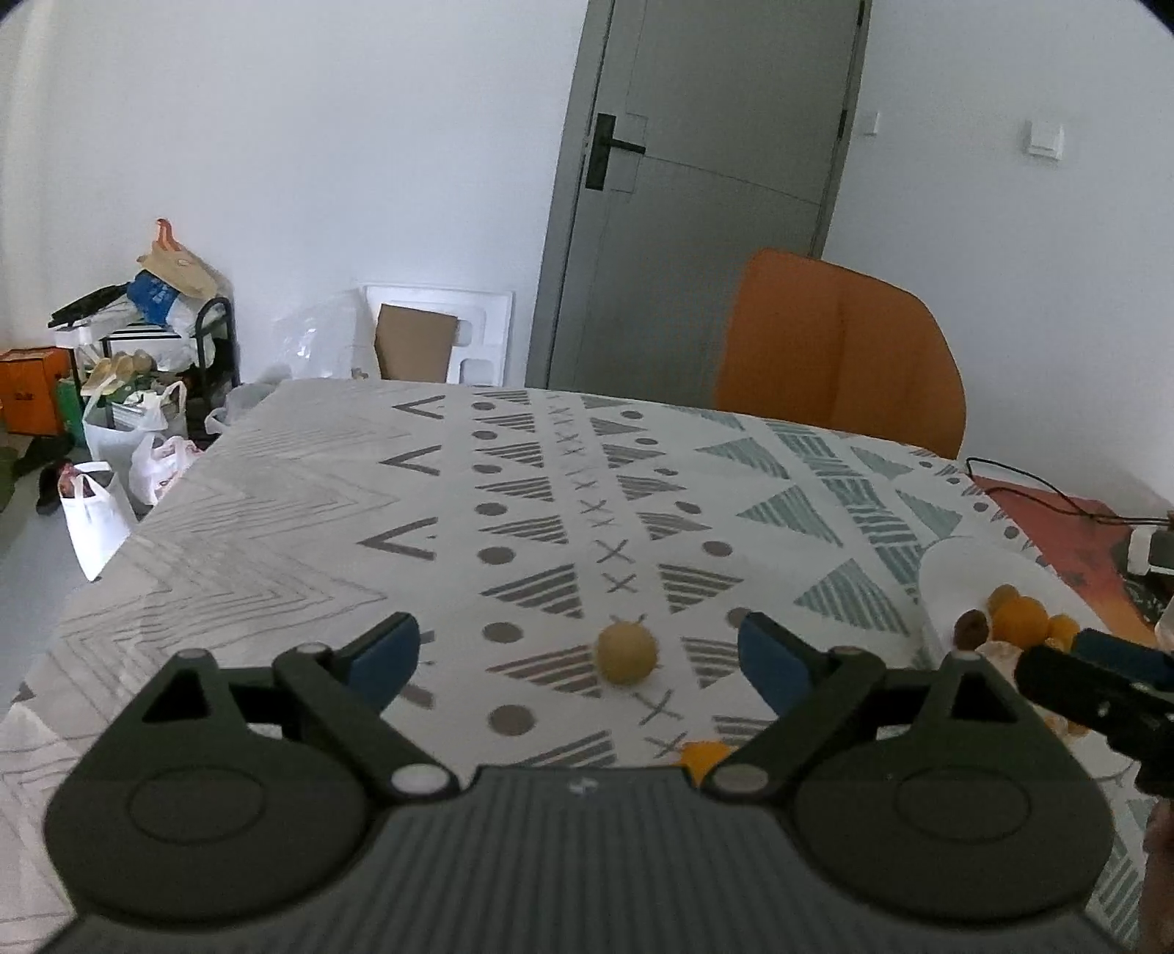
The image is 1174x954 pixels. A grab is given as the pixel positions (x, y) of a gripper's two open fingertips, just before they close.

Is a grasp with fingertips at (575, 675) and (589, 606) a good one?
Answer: No

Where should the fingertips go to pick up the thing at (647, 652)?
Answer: [[624, 713], [630, 613]]

